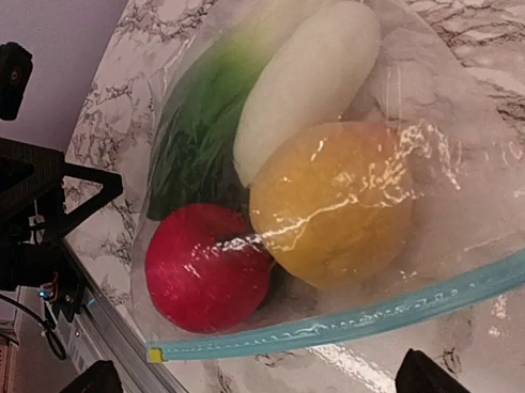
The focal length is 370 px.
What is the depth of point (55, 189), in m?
0.266
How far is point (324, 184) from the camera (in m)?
0.144
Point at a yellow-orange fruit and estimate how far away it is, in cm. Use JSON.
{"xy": [333, 203], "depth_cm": 14.2}
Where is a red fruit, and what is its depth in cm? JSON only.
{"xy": [204, 267], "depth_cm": 18.7}
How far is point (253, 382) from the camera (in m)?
0.226
